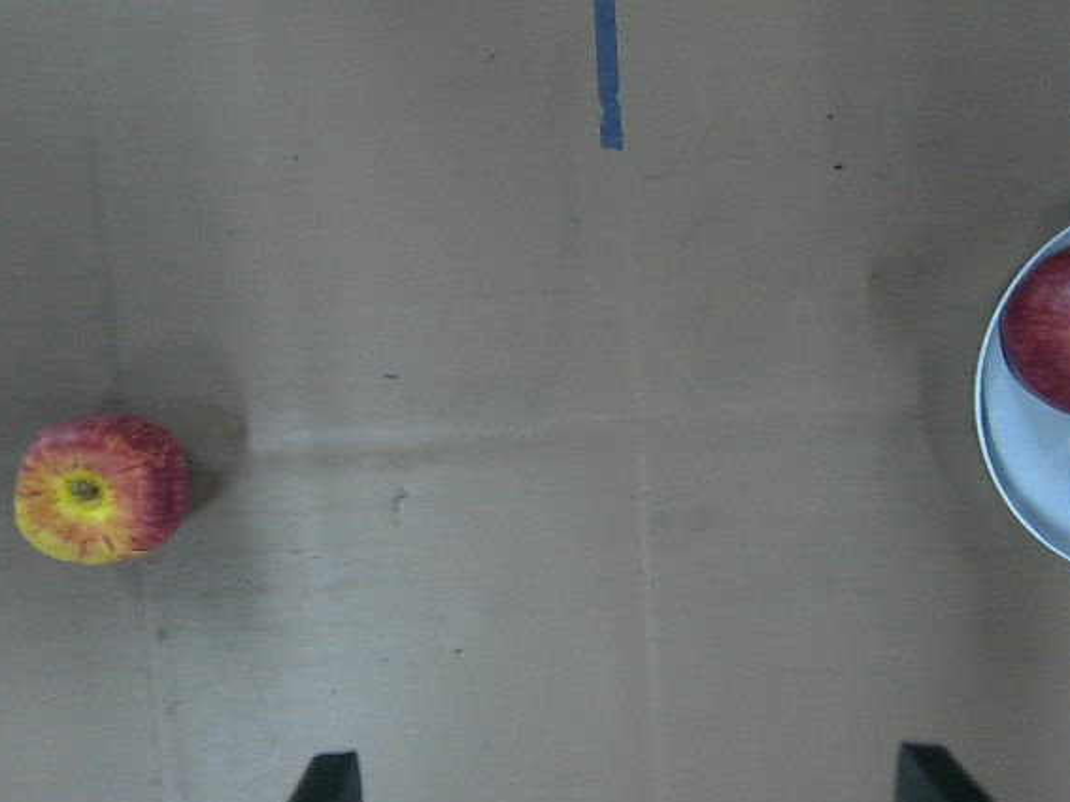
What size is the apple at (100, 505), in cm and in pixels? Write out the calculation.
True size ≈ 6.4 cm
Opposite edges: (100, 416), (100, 563)
Size in pixels = 563 − 416 = 147 px
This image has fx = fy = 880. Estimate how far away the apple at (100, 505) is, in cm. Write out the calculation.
Distance from the camera = focal length × true size / size in pixels = 880 × 6.4 / 147 = 38.3 cm
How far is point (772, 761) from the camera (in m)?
0.450
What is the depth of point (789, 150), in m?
0.418
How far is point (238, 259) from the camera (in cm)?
42.2
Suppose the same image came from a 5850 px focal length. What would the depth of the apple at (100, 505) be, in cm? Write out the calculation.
Distance from the camera = focal length × true size / size in pixels = 5850 × 6.4 / 147 = 254.7 cm
